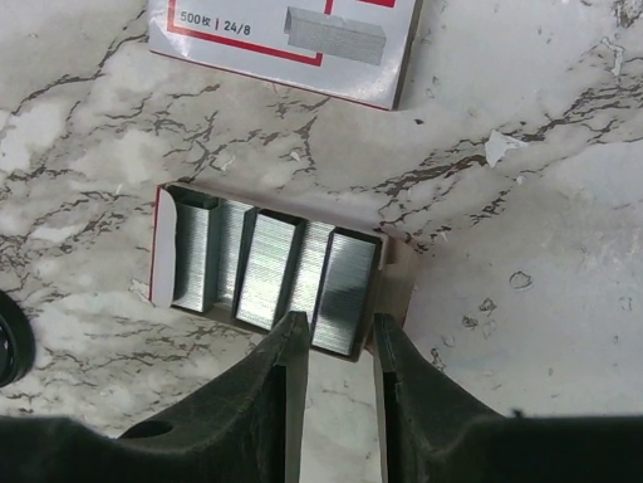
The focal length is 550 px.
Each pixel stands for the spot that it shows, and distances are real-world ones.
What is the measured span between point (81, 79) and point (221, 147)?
4.9 cm

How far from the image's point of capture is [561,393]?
154 mm

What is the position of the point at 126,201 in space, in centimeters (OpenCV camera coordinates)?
(-6.2, -1.3, 18.0)

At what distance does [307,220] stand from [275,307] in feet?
0.09

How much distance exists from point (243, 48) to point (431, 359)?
0.10 metres

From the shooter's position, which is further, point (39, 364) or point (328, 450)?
point (39, 364)

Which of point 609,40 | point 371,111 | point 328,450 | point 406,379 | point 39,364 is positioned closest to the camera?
point 406,379

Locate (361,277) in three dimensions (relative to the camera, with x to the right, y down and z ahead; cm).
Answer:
(1.1, 1.0, 15.3)

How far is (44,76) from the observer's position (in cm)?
17.5

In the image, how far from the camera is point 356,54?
13.5cm

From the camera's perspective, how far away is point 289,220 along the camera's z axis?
0.16 meters

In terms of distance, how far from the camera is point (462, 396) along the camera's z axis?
86 mm

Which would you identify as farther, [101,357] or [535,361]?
[101,357]

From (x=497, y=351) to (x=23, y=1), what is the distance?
0.17 m

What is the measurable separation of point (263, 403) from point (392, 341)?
38mm

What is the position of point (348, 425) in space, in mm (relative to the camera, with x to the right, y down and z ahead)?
(9, 61, 179)

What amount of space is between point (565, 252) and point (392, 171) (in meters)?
0.05

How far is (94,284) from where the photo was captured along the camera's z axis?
0.19 metres

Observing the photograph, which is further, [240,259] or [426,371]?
[240,259]

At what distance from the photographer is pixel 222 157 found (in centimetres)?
16.5

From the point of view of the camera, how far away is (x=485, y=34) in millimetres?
134

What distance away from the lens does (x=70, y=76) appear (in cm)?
17.2

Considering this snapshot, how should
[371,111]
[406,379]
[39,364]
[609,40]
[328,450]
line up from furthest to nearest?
[39,364] > [328,450] > [371,111] > [609,40] > [406,379]
